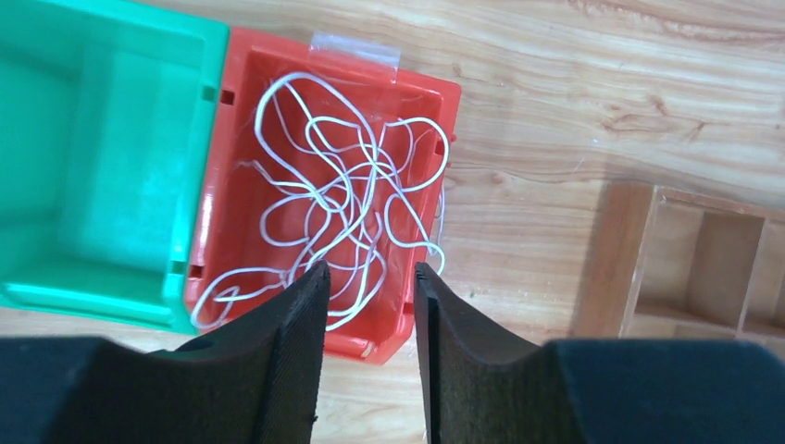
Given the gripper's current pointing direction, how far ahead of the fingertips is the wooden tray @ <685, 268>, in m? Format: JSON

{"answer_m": 0.09}

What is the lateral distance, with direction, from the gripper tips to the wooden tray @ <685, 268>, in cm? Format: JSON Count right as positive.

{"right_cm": 24}

